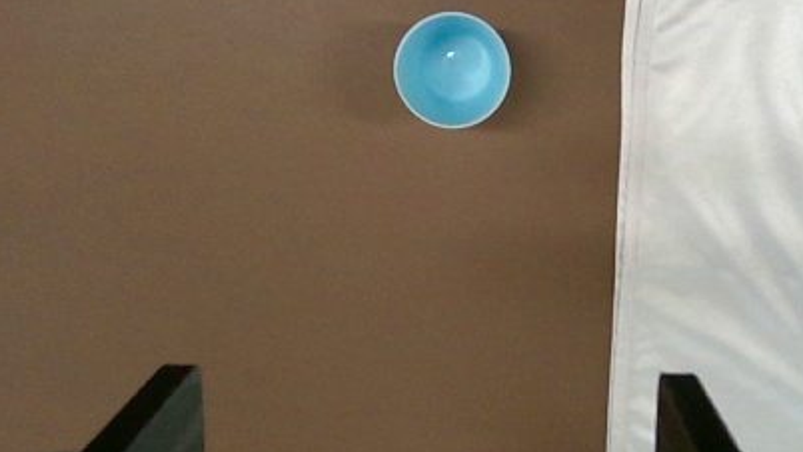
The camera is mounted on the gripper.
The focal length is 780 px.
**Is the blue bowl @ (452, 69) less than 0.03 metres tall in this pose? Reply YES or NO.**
NO

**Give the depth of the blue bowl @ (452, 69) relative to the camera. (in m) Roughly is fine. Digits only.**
0.59

